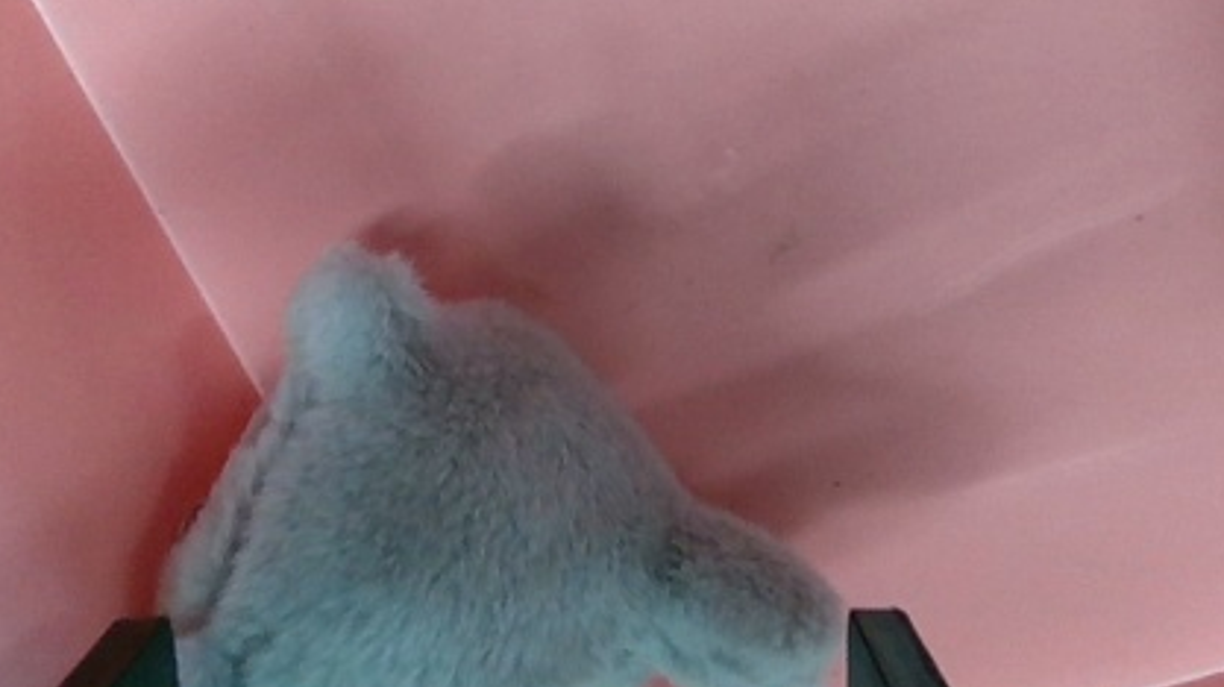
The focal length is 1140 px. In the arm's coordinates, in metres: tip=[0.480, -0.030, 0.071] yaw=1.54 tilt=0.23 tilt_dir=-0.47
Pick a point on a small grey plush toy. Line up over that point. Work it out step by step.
Small grey plush toy: at (441, 568)
Where the gripper would land: (525, 579)
Gap right in the picture ≈ -0.013 m
Gap up in the picture ≈ 0.004 m
Picture right, in the arm's axes = (cos(yaw), sin(yaw)) = (cos(1.54), sin(1.54)) = (0.031, 1.000)
Picture up, in the arm's axes = (-sin(yaw), cos(yaw)) = (-1.000, 0.031)
Move = gap right × picture right + gap up × picture up = -0.013 × (0.031, 1.000) + 0.004 × (-1.000, 0.031) = (-0.004, -0.013) m
New position = tip + move = (0.480, -0.030) + (-0.004, -0.013) = (0.476, -0.043) m
Length of the move = √((-0.004)² + (-0.013)²) = 0.014 m
Already lined up (within 0.02 m)? 0.014 < 0.02, so yes
